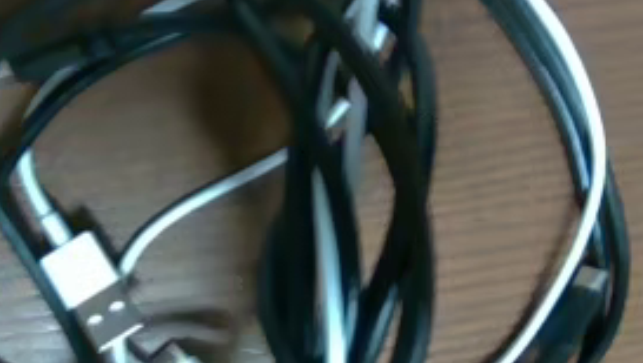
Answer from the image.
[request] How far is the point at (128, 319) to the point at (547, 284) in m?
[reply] ~0.121 m
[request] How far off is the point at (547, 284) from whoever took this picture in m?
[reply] ~0.225 m
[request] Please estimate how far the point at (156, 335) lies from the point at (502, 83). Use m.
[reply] ~0.114 m
